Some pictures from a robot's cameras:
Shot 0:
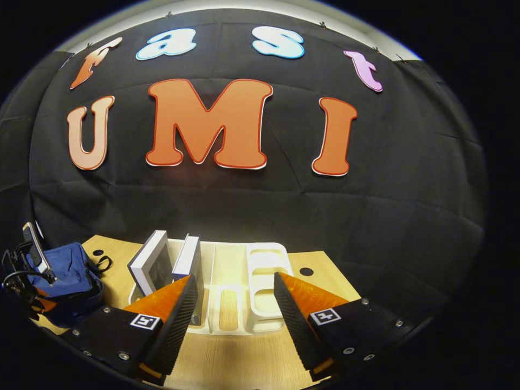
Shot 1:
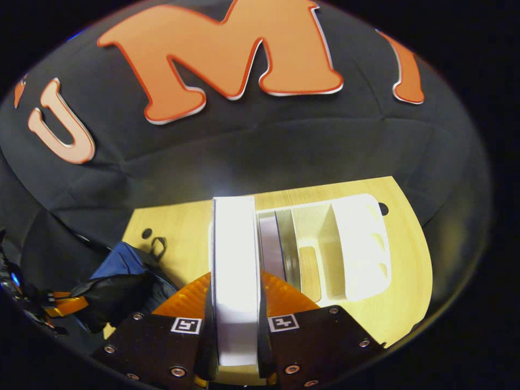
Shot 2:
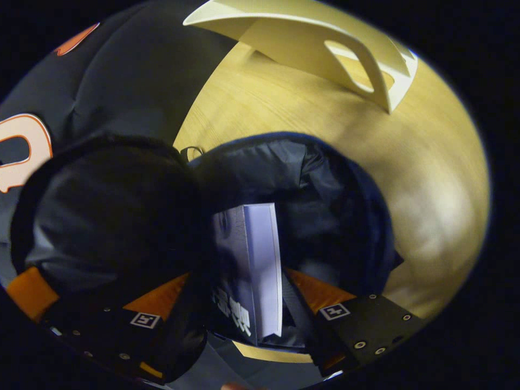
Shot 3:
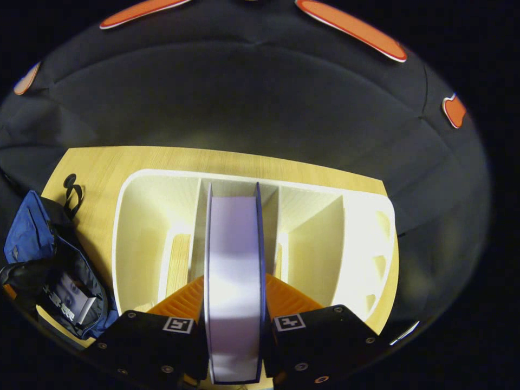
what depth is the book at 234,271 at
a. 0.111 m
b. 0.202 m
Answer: a
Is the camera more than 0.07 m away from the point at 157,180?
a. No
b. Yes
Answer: b
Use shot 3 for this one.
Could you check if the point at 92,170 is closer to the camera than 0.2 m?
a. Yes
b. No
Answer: b
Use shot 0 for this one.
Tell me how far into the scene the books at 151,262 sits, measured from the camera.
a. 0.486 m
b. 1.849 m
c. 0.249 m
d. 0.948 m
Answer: c
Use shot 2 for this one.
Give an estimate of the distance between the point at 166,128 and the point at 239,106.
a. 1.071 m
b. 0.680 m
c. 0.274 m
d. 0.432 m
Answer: c
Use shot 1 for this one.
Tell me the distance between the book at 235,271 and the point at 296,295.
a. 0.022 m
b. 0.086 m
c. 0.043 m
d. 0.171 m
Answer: c
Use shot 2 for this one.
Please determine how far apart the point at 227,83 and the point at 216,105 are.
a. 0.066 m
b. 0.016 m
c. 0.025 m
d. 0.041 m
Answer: a
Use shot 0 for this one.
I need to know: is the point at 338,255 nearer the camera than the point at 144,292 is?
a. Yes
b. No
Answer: b
